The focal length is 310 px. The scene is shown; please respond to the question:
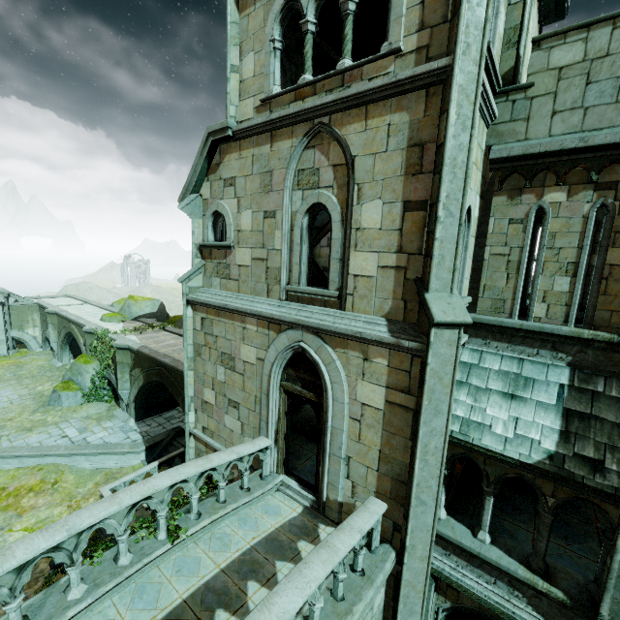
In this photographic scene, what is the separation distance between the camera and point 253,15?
734 cm

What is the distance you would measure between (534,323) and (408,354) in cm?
316

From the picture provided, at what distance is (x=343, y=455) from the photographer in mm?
6773

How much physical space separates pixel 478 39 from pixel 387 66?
4.82 feet

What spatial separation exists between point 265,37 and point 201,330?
304 inches

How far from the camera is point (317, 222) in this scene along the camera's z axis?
8.93 meters

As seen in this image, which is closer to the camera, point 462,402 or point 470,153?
point 470,153

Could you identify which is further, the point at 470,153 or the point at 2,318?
the point at 2,318

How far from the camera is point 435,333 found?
5199mm

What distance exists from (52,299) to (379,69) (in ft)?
132

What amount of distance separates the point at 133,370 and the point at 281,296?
1556 cm

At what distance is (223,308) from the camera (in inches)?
346

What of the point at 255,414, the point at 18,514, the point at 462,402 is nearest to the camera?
the point at 462,402

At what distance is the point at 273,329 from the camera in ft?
25.3

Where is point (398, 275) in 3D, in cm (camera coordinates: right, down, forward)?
(167, -65, 586)

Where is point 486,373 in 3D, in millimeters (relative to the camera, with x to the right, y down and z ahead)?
(3925, 1409, 6883)

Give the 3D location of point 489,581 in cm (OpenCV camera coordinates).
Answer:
(378, 572, 652)

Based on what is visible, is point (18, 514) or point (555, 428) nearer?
point (555, 428)

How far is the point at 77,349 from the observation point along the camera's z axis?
28828mm

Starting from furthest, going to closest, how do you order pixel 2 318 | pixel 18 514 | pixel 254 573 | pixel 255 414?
pixel 2 318 > pixel 18 514 > pixel 255 414 > pixel 254 573

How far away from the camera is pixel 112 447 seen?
16.9 m

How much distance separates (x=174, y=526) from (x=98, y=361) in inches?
777

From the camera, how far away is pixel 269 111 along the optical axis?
289 inches
